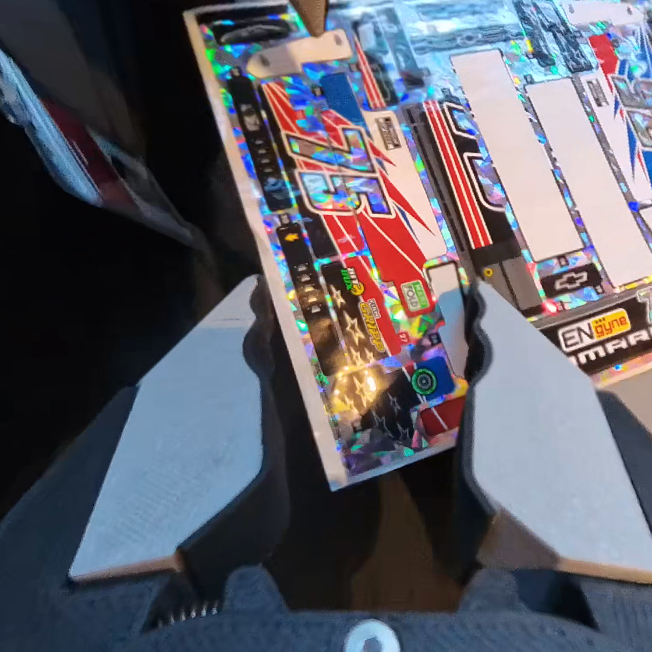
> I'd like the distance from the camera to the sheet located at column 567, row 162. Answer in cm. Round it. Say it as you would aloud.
sixteen centimetres
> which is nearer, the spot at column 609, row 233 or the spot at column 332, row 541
the spot at column 332, row 541
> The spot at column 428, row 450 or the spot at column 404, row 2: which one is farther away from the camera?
the spot at column 404, row 2
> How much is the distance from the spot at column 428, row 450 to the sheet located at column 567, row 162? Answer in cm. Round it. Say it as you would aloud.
twelve centimetres
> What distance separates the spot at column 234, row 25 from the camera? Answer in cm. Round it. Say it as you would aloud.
sixteen centimetres
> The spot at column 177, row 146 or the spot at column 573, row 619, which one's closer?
the spot at column 573, row 619
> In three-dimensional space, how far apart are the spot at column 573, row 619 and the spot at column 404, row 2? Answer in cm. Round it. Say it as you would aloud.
twenty centimetres
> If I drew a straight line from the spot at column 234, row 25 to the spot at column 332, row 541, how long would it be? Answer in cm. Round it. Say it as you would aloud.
seventeen centimetres
